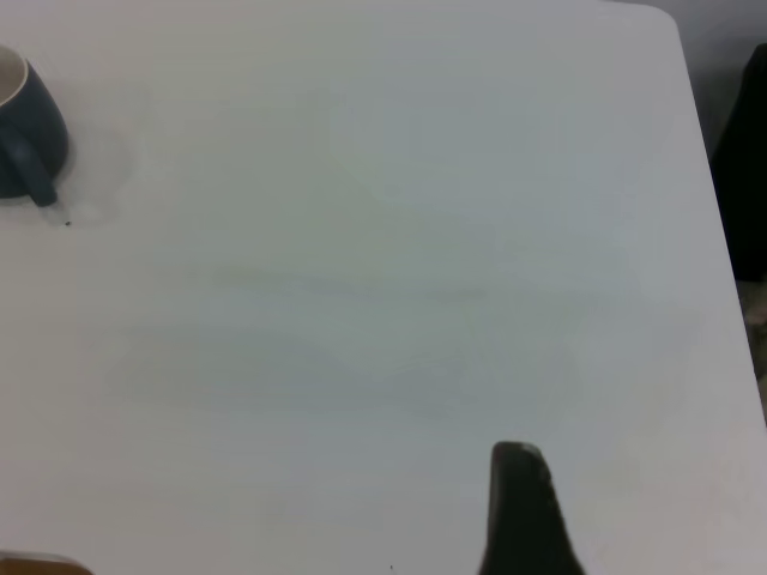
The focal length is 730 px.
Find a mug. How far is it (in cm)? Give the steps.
Position in the image: (32, 131)
Opposite edges: (34, 70), (34, 201)
Size in the image = 201 - 70 = 131 px
True size ~ 9.4 cm
Distance from the camera = focal length * true size / size in the image = 730 * 9.4 / 131 = 52.4 cm
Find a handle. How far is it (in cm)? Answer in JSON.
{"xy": [19, 150], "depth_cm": 51.0}
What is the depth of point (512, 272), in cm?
54.8
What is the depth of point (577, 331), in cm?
52.5
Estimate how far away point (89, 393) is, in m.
0.48
